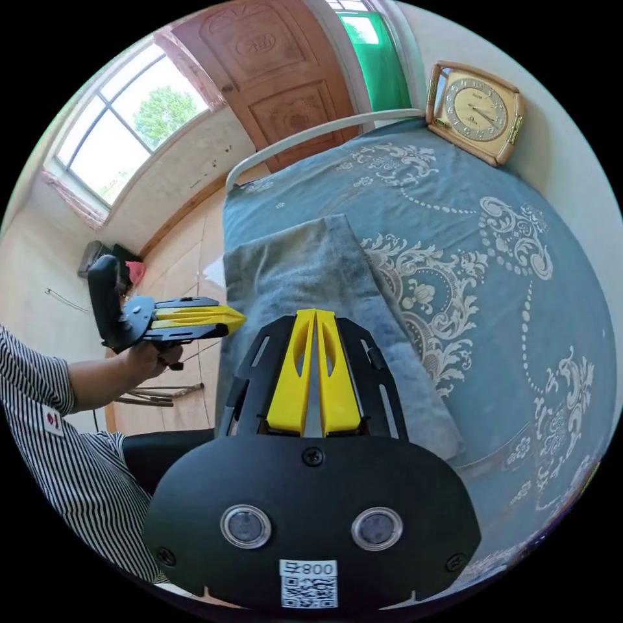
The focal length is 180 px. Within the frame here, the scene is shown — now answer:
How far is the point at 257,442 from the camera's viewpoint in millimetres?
47

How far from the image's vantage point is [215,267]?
1.507 metres

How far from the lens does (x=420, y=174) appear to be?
0.374 m

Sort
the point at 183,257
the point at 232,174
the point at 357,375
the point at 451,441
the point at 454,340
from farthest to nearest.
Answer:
the point at 183,257 → the point at 232,174 → the point at 454,340 → the point at 451,441 → the point at 357,375

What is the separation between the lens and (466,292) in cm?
25.5

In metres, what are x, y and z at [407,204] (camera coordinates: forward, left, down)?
(0.355, -0.232, -0.267)

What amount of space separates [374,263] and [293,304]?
178mm

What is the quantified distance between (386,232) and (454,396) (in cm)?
33.4

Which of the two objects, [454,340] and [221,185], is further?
[221,185]

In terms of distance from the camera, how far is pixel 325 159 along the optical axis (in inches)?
20.25

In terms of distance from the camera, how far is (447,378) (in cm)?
22.8

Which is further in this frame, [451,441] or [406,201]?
[406,201]

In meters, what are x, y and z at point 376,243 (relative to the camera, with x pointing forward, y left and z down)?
(0.345, -0.135, -0.148)

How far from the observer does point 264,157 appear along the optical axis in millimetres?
518

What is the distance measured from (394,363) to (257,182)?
0.741m

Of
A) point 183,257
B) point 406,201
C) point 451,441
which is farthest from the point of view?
point 183,257

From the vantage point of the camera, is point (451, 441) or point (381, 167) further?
point (381, 167)

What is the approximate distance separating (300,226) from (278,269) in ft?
0.300

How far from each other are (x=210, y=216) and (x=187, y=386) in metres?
2.062

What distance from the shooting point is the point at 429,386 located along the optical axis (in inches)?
8.61

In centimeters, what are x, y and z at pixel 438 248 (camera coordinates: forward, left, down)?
(29.8, -25.5, -13.3)

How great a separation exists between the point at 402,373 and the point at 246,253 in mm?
342

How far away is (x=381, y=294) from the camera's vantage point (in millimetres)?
278
